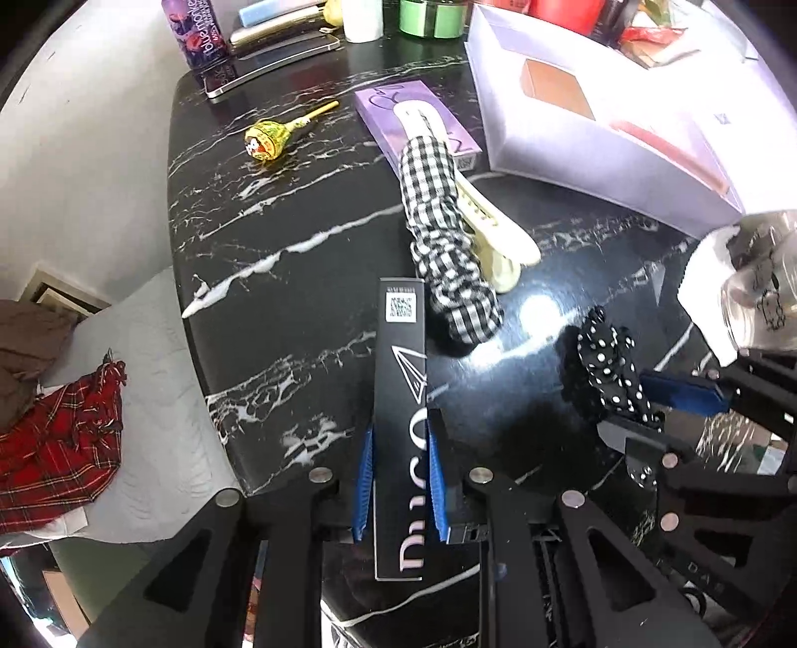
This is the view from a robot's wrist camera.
<question>Width of the black lip gloss box please.
A) 5cm
B) 3cm
C) 2cm</question>
<answer>C</answer>
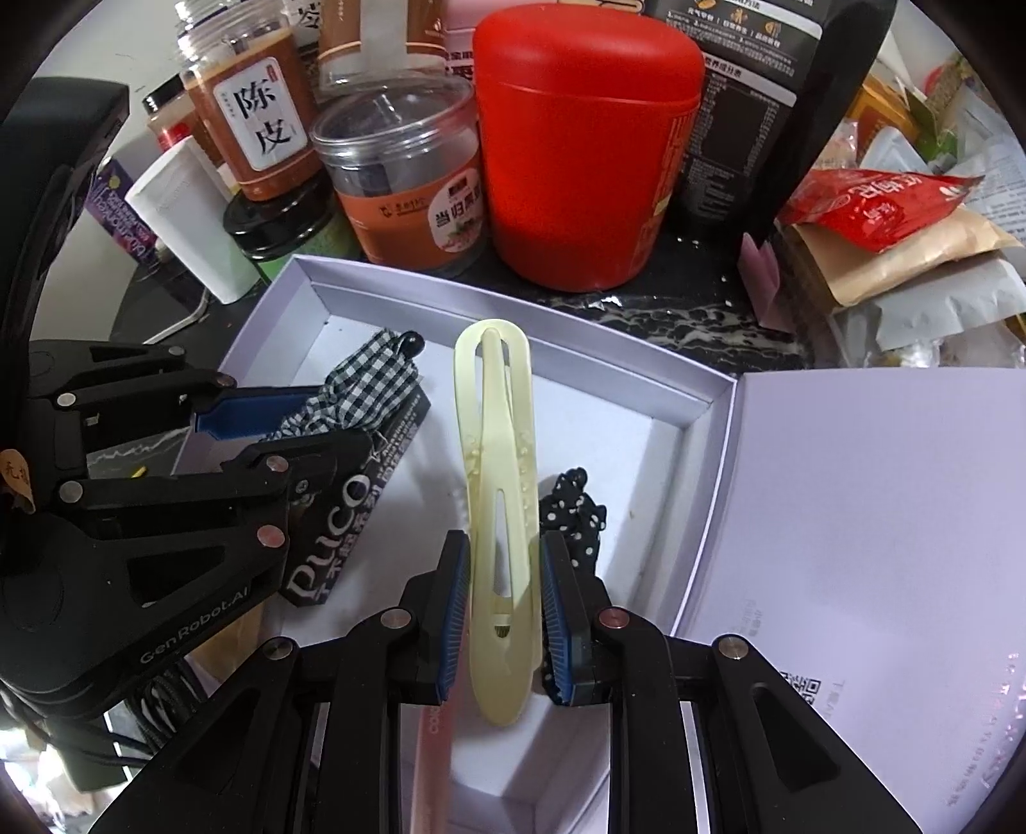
<question>Width of the long cream plastic clip please.
A) 12cm
B) 7cm
C) 4cm
D) 2cm</question>
<answer>D</answer>
